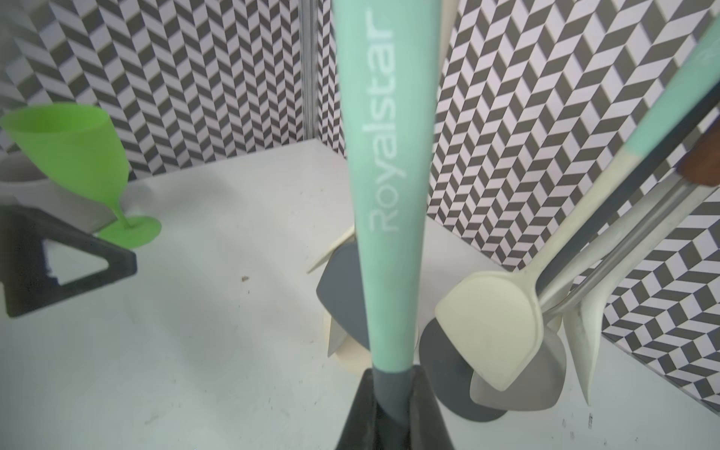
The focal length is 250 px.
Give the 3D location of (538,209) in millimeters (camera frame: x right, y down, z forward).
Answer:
(272, -36, 414)

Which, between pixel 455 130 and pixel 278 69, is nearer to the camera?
pixel 455 130

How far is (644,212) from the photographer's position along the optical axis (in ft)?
0.503

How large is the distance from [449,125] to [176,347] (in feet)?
1.683

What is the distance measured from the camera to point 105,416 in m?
0.252

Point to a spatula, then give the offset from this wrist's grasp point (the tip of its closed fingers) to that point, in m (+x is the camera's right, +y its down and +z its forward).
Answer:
(389, 195), offset (-0.002, -0.057, -0.048)

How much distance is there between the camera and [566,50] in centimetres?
32.4

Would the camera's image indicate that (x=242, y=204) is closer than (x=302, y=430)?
No

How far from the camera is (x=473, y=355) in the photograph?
0.234m

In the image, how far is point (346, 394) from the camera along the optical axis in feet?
1.006

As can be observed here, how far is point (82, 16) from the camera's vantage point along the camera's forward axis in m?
0.382

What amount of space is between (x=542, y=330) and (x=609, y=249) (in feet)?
0.254

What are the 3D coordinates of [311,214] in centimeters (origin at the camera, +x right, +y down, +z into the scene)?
(-12.5, -3.5, 52.0)

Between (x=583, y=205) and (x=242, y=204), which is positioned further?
(x=242, y=204)

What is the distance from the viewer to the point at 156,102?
1.623ft

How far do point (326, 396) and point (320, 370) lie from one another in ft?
0.098

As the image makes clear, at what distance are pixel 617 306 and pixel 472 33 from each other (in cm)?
44.9

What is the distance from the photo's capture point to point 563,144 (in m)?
0.361
